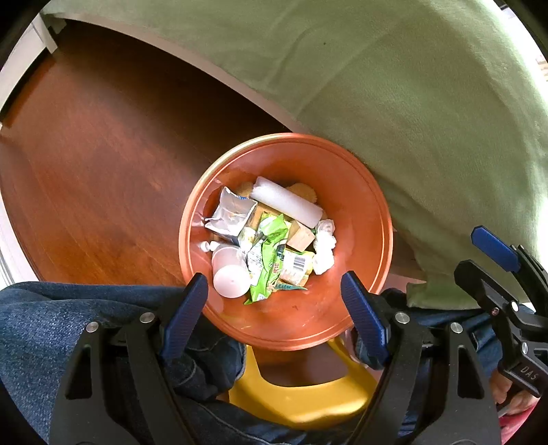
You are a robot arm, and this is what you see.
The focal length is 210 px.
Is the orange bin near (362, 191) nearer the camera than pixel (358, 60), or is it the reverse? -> Pixel (358, 60).
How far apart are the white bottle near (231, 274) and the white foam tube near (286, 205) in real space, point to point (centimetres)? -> 13.3 centimetres.
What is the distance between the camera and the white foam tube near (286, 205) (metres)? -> 0.313 metres.
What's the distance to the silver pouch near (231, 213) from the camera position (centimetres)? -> 25.0 centimetres.
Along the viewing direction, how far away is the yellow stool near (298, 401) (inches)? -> 9.8 inches.
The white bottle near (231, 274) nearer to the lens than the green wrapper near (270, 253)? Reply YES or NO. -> YES.
